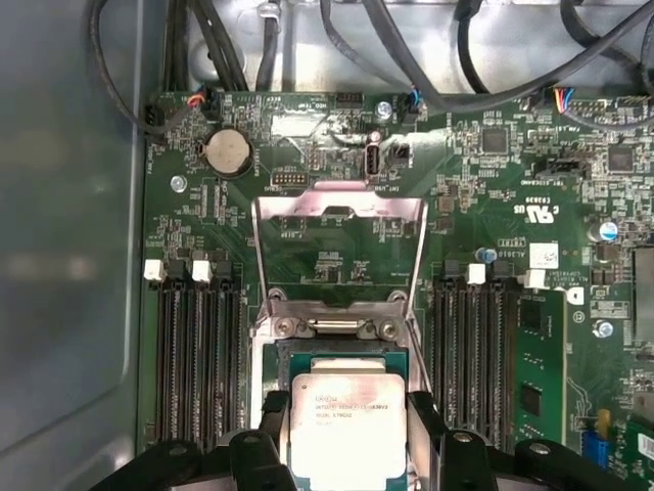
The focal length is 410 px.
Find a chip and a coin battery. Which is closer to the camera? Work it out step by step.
Chip: pixel (347, 435), depth ≈ 15.2 cm
Coin battery: pixel (227, 152), depth ≈ 18.3 cm
Depths: 15.2 < 18.3
Closer to the camera: chip
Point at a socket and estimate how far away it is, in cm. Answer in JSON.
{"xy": [276, 365], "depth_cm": 18.1}
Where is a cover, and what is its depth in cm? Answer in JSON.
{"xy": [337, 197], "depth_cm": 13.9}
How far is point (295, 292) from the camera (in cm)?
18.5
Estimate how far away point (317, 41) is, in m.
0.204
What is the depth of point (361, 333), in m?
0.167
